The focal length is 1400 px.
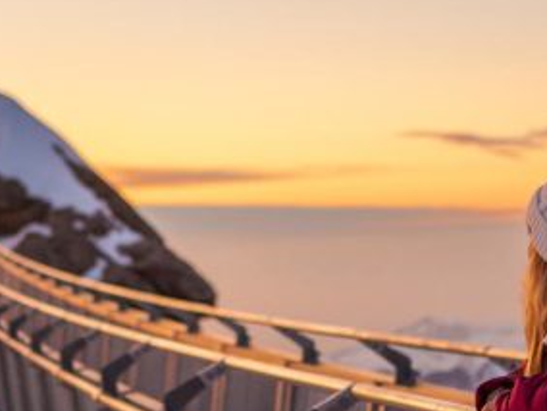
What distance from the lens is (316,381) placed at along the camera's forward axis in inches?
209

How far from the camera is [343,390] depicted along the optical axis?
499cm

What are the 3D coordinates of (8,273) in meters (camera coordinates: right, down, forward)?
(-4.14, 1.06, 21.83)

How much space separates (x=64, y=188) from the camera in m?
63.3

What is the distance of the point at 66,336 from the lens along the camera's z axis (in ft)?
37.3

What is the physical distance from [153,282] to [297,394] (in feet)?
154

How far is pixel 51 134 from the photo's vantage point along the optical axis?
7192 cm

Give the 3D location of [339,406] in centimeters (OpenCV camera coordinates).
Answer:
(24, 72, 506)

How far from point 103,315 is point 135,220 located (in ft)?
176

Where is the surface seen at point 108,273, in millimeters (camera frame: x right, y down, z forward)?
(-6360, 2608, 54017)

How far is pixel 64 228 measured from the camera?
5792 cm

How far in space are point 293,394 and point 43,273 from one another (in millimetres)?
9203

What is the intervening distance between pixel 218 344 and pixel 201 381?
3.71 m

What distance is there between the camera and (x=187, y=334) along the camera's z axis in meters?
11.3

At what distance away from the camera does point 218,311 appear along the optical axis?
1000 centimetres

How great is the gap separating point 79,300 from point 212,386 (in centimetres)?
399

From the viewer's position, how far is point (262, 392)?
10.6 m
